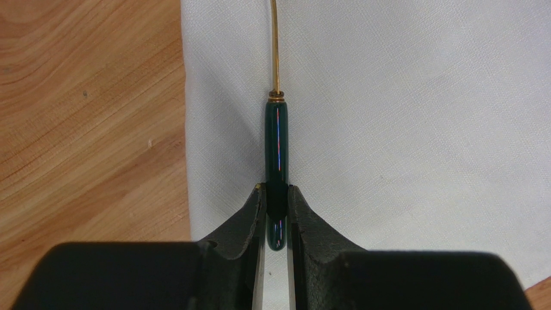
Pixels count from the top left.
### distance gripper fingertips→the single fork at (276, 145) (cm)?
3 cm

